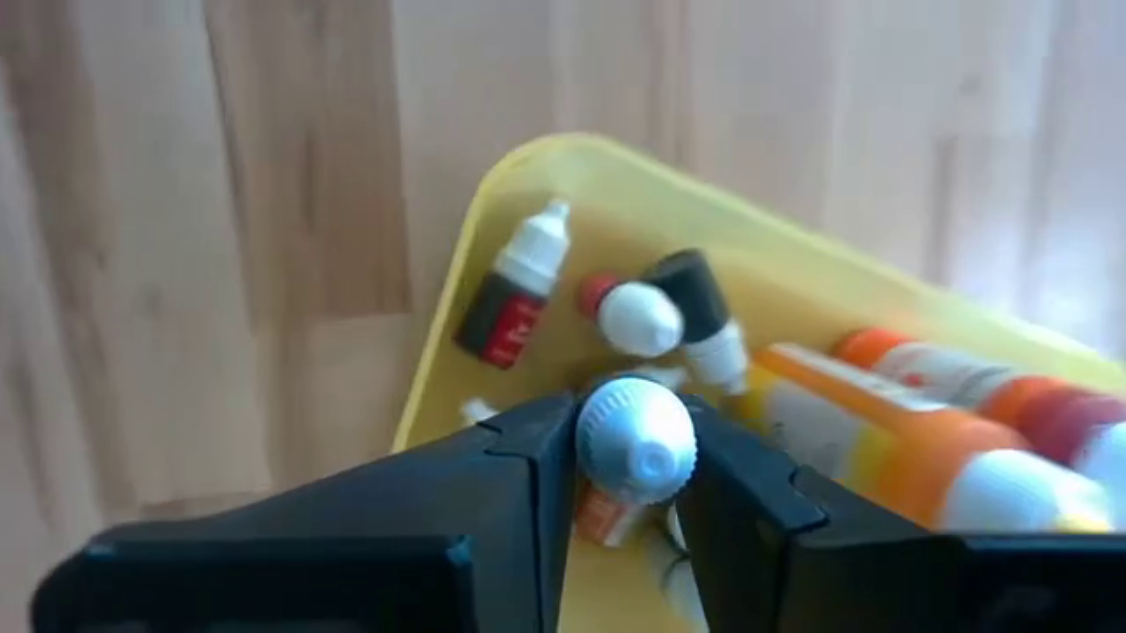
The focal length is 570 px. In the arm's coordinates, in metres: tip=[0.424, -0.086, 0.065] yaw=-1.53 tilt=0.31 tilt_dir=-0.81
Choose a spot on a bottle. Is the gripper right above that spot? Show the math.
Bottle: at (511, 299)
Spot straight below the gripper: (553, 343)
Gap right in the picture ≈ -0.015 m
Gap up in the picture ≈ 0.016 m
Picture right, in the arm's axes = (cos(yaw), sin(yaw)) = (cos(-1.53), sin(-1.53)) = (0.041, -0.999)
Picture up, in the arm's axes = (-sin(yaw), cos(yaw)) = (0.999, 0.041)
Move = gap right × picture right + gap up × picture up = -0.015 × (0.041, -0.999) + 0.016 × (0.999, 0.041) = (0.015, 0.016) m
Target = tip + move = (0.424, -0.086) + (0.015, 0.016) = (0.439, -0.070) m
Distance to move = √(0.015² + 0.016²) = 0.022 m
Lined up (within 0.02 m)? 0.022 ≥ 0.02, so no
